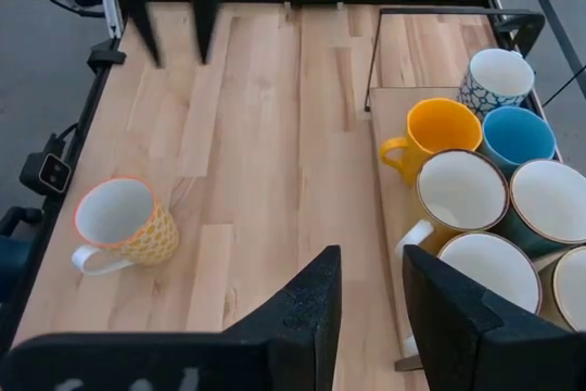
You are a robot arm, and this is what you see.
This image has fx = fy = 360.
Only counting the approach direction, the mugs at [508, 206] is forward of the fingertip plane by 22.7 centimetres.
To reach the mugs at [508, 206], the hand has to go right.
